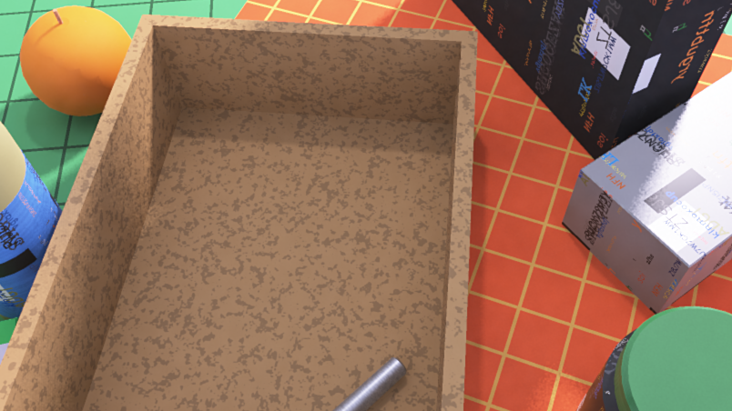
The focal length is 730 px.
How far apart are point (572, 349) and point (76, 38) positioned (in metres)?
0.344

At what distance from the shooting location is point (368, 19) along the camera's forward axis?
54.2cm

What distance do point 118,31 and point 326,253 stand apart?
0.199 meters

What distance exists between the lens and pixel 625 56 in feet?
1.292

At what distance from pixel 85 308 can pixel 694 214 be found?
1.030ft

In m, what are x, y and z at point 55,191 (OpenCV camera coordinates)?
(-0.197, -0.009, 0.464)

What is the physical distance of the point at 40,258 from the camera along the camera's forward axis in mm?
366

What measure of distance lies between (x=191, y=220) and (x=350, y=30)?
0.148 m

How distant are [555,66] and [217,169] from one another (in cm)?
22.2

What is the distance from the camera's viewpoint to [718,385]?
0.892 ft

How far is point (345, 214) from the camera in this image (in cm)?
44.2

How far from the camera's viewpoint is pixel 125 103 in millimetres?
405

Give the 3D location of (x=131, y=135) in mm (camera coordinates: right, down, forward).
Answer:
(-133, -40, 416)

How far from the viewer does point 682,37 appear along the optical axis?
381 mm

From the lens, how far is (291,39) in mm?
433

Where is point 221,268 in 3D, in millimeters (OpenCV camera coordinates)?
(-83, 37, 423)

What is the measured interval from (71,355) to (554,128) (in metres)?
0.318

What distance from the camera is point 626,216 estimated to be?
378 millimetres
